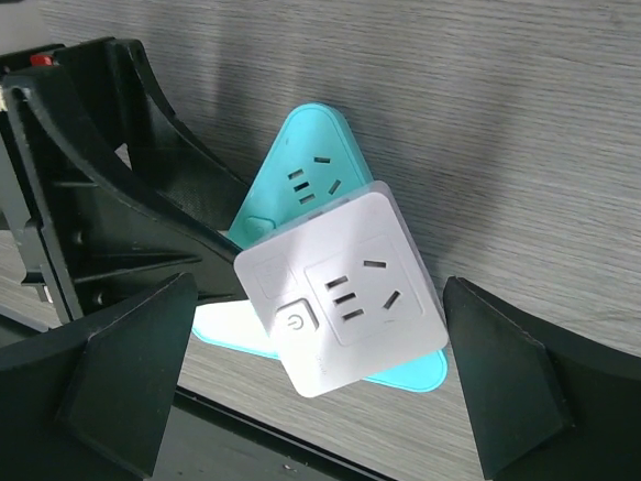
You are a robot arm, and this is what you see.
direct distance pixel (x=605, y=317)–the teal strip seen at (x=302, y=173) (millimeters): 159
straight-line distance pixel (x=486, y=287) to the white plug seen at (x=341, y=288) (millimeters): 105
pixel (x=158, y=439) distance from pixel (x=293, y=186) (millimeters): 120
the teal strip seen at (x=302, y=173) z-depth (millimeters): 200
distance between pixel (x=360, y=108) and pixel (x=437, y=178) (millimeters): 52
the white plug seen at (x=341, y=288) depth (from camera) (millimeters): 147
